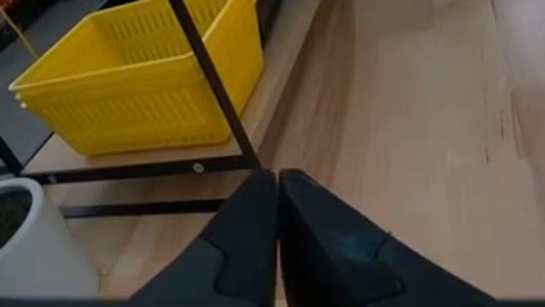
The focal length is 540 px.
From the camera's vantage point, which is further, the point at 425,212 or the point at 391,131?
the point at 391,131

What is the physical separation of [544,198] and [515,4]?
0.226 meters

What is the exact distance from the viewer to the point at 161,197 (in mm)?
404

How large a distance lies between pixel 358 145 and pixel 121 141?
162 mm

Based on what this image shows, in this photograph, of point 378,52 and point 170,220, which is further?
point 378,52

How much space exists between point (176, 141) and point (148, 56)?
11.3 cm

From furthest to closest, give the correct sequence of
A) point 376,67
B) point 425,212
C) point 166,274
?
1. point 376,67
2. point 425,212
3. point 166,274

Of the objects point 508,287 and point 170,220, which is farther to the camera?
point 170,220

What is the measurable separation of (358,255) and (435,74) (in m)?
0.367

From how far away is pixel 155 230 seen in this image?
380 millimetres

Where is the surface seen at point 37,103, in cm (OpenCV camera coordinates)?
(-15.9, -3.4, 35.6)

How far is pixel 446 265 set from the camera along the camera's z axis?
0.918 ft

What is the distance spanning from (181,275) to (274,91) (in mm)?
330

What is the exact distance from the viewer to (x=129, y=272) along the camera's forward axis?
0.354 m

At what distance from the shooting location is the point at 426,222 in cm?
30.6

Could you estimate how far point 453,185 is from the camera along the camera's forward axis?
1.051 feet

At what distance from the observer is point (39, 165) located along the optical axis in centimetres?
41.4

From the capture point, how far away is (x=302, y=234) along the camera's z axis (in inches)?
3.37

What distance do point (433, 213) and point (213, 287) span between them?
26.5cm

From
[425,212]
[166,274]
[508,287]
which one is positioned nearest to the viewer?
[166,274]

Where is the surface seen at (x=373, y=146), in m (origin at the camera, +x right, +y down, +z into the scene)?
(0.067, -0.005, 0.371)

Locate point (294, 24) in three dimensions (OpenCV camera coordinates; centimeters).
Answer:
(1.8, -11.1, 46.3)

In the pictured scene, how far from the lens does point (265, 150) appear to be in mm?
402
